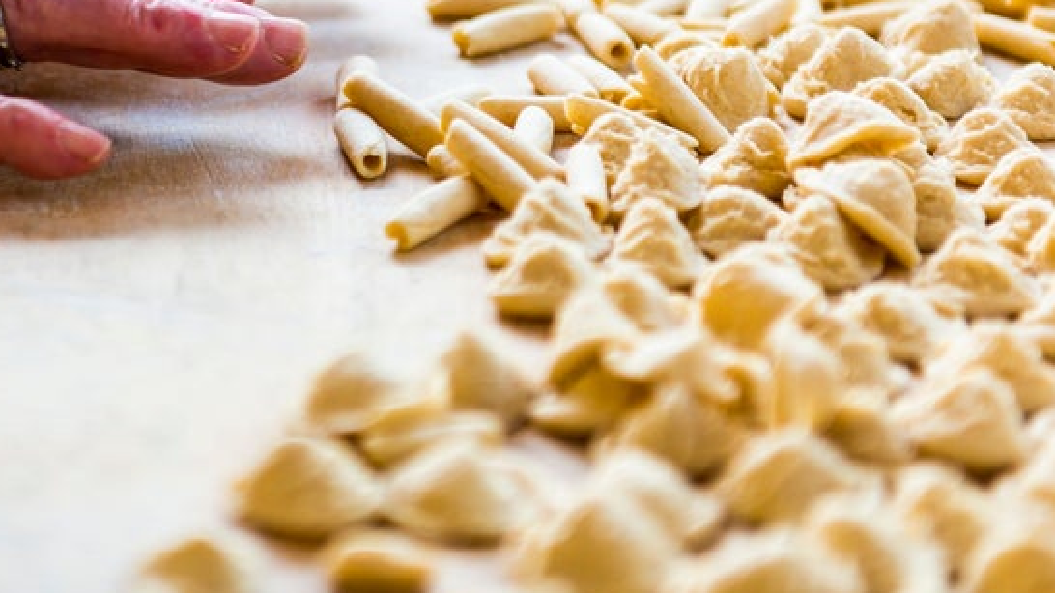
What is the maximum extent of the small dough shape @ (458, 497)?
3.1 cm
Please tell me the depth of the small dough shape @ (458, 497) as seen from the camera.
59.3 cm
